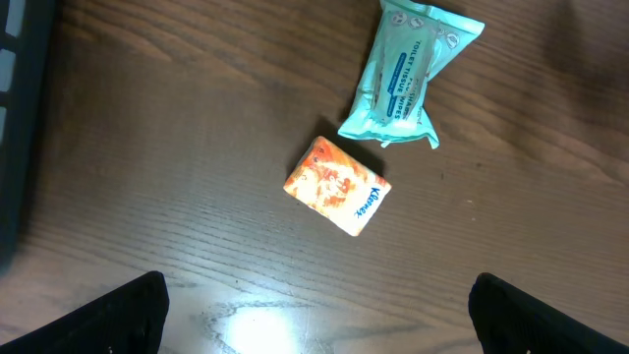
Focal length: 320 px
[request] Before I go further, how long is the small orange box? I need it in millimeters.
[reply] About 72 millimetres.
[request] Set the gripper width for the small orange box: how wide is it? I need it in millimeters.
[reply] I'd say 51 millimetres.
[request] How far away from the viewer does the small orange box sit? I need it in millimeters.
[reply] Looks like 256 millimetres.
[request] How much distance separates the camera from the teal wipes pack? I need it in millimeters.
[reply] Looks like 243 millimetres.
